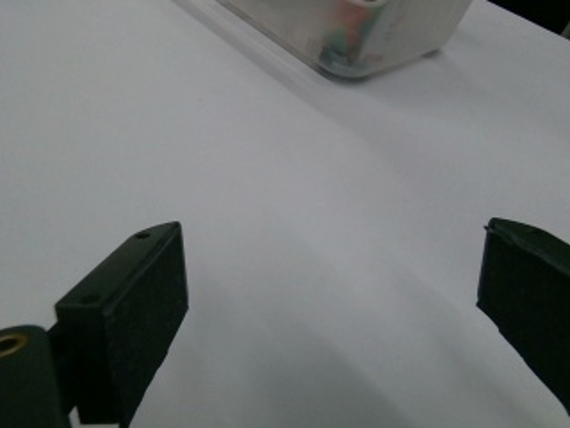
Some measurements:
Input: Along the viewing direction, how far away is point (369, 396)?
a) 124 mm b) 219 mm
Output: a
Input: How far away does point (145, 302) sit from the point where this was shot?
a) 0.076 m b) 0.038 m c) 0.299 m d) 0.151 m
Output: a
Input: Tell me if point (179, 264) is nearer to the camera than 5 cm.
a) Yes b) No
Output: b
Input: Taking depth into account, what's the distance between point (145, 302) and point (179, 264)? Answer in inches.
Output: 0.8 in.
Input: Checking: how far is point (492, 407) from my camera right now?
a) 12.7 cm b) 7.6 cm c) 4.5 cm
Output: a
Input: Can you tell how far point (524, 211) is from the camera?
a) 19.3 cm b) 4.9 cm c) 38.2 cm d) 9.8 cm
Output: a
